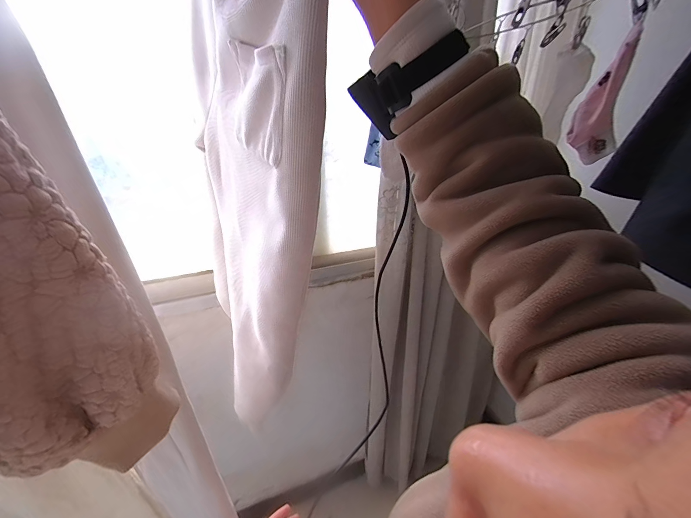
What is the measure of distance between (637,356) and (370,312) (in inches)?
33.20

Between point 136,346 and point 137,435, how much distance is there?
88 mm

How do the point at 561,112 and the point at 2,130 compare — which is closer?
the point at 2,130

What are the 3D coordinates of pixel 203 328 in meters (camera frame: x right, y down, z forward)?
(-0.383, 0.188, 0.836)

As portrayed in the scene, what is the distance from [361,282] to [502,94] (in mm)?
765

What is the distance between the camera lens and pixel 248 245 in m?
0.479

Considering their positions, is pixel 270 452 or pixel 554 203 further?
pixel 270 452

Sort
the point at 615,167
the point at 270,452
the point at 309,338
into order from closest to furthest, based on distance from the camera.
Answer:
the point at 615,167
the point at 309,338
the point at 270,452

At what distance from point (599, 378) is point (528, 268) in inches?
3.01

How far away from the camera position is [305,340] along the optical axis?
1.039 meters

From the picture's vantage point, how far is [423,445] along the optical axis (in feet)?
4.192

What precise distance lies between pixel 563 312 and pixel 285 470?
1314mm

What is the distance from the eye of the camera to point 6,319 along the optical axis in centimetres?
15.4

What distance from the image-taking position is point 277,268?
42.4 cm

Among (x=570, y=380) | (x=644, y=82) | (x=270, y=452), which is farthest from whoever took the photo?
(x=270, y=452)

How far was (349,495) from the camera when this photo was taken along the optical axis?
1242 mm

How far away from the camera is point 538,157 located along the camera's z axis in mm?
253

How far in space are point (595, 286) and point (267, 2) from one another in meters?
0.363

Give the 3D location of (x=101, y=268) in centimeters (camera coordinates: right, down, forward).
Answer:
(-14.3, 0.5, 18.1)

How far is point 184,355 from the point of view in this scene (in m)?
0.849

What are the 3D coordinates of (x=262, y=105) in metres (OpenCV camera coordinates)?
(-0.091, -0.167, 0.339)

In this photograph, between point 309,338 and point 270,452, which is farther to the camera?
point 270,452

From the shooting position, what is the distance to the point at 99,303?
0.183 metres
